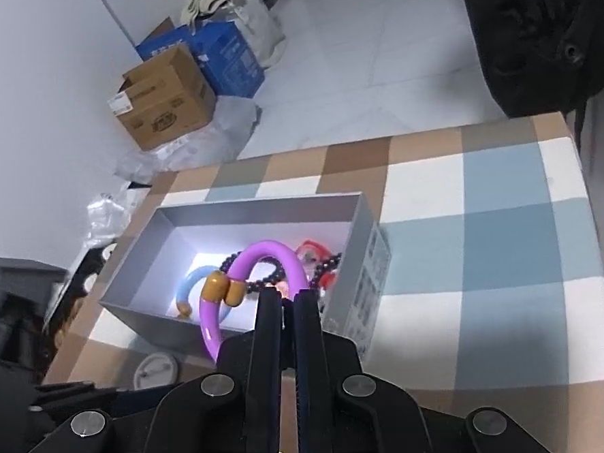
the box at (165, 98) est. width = 29.4 cm.
